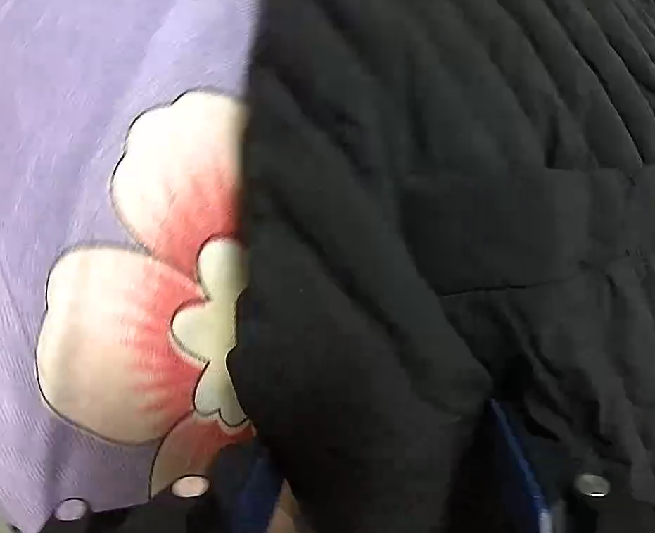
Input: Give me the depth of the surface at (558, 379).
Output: 10.7 cm
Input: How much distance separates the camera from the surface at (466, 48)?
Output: 12.1 cm
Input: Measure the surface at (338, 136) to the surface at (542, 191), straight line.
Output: 6.0 cm
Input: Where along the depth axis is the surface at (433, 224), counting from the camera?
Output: 11.5 cm
